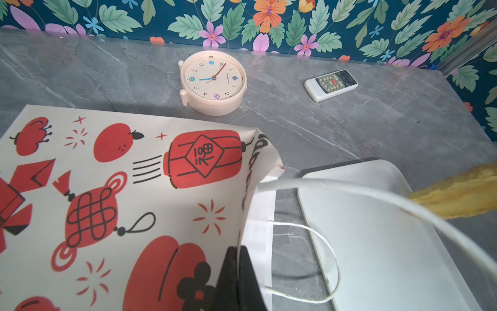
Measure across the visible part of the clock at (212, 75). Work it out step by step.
True size ≈ 13.2 cm
Edge pixels: (211, 50), (214, 115)
Size in the image = sqrt((214 - 211)^2 + (115 - 50)^2) = 65 px
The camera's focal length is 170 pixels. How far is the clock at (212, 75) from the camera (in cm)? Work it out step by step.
Depth = focal length * true size / size in the image = 170 * 13.2 / 65 = 34.5 cm
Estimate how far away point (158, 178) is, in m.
0.191
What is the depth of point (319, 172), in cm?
30.5
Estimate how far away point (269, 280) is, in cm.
23.3
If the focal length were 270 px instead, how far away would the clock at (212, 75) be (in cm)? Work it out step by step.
Depth = focal length * true size / size in the image = 270 * 13.2 / 65 = 54.8 cm
